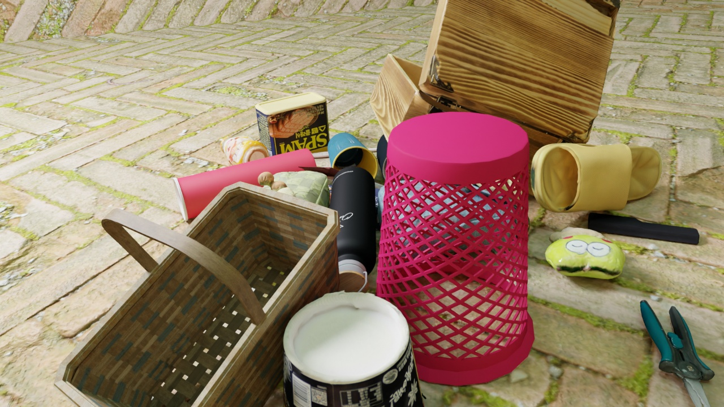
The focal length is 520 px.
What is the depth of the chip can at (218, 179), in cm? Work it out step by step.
Opposite edges: (178, 197), (316, 165)
Actual size parallel to the image plane ≈ 23.0 cm
Apparent size = √((316 - 178)² + (197 - 165)²) = 142 px
Depth = focal length · actual size / apparent size = 520 · 23.0 / 142 = 84.2 cm
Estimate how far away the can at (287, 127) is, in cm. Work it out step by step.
Opposite edges: (257, 122), (328, 122)
Actual size parallel to the image plane ≈ 13.7 cm
Apparent size = 328 - 257 = 71 px
Depth = focal length · actual size / apparent size = 520 · 13.7 / 71 = 100.3 cm
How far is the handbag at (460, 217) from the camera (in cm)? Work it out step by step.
Opposite edges: (388, 213), (527, 217)
Actual size parallel to the image plane ≈ 18.3 cm
Apparent size = √((527 - 388)² + (217 - 213)²) = 139 px
Depth = focal length · actual size / apparent size = 520 · 18.3 / 139 = 68.5 cm
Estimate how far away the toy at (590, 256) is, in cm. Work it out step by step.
Opposite edges: (545, 251), (625, 258)
Actual size parallel to the image plane ≈ 10.2 cm
Apparent size = √((625 - 545)² + (258 - 251)²) = 80 px
Depth = focal length · actual size / apparent size = 520 · 10.2 / 80 = 66.3 cm
